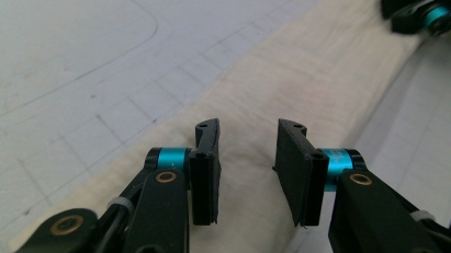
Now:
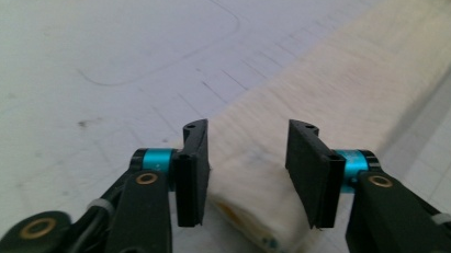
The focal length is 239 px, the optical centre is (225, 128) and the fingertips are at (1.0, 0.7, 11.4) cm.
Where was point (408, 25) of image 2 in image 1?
[351, 30]
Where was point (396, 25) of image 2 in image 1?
[338, 30]
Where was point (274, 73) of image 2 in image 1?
[195, 95]
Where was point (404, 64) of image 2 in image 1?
[343, 79]
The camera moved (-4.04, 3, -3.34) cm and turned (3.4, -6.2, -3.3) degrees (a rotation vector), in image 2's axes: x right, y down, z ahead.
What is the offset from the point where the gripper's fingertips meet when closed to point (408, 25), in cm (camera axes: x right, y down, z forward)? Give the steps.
In image 1: (351, 30)
Lens distortion: small
Corrected for the turn = (351, 30) rotated by (-3.4, 6.2, 3.3) degrees = (388, 49)
Parallax in y = 49 − 25 = 24 px
Pixels from centre = 49 − 128 = -79 px
Depth = (focal length × move down − pixels from centre × move ahead) ÷ parallax = (239 × 3 − (-79) × (-3.34)) ÷ 24 = (717 − 263.86) ÷ 24 = 453.14 ÷ 24 = 18.9 cm
Right of the camera ≈ 14.7 cm
Down from the camera ≈ -8.2 cm
Offset = (right, down, depth) − fingertips = (14.7, -8.2, 18.9) − (1.0, 0.7, 11.4) = (13.7, -8.9, 7.5) cm
Between the fingers? no
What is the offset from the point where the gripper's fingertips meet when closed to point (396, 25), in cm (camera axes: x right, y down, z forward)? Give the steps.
In image 1: (338, 30)
Lens distortion: small
Corrected for the turn = (338, 30) rotated by (-3.4, 6.2, 3.3) degrees = (374, 48)
Parallax in y = 48 − 25 = 23 px
Pixels from centre = 48 − 128 = -80 px
Depth = (focal length × move down − pixels from centre × move ahead) ÷ parallax = (239 × 3 − (-80) × (-3.34)) ÷ 23 = (717 − 267.2) ÷ 23 = 449.8 ÷ 23 = 19.6 cm
Right of the camera ≈ 14.2 cm
Down from the camera ≈ -8.5 cm
Offset = (right, down, depth) − fingertips = (14.2, -8.5, 19.6) − (1.0, 0.7, 11.4) = (13.2, -9.2, 8.2) cm
Between the fingers? no
